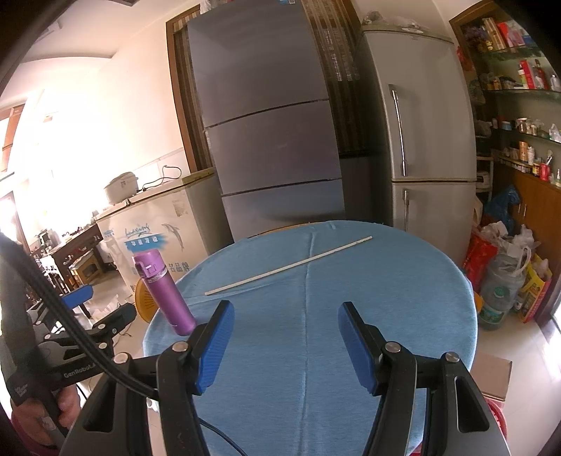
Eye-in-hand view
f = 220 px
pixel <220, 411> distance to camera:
27.6 cm.
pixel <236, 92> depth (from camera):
72.7 cm.
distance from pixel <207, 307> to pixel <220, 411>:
30.4 cm.
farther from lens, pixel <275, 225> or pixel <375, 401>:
Pixel <275, 225>.
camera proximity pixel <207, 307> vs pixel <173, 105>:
Pixel <207, 307>.
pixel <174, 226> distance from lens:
117.1 cm.
